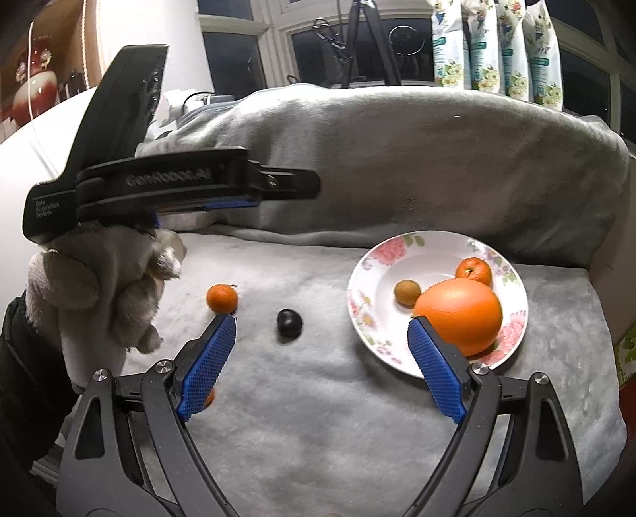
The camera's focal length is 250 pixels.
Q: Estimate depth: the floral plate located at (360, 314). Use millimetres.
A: 204 millimetres
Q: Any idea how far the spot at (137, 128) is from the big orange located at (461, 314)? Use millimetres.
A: 238 millimetres
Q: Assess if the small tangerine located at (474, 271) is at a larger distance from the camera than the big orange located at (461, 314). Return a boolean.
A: True
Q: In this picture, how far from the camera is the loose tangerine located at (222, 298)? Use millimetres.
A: 247 millimetres
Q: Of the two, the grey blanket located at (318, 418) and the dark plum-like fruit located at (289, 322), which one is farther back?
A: The dark plum-like fruit
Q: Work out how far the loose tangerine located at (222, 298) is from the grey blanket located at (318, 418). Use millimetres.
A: 158 millimetres
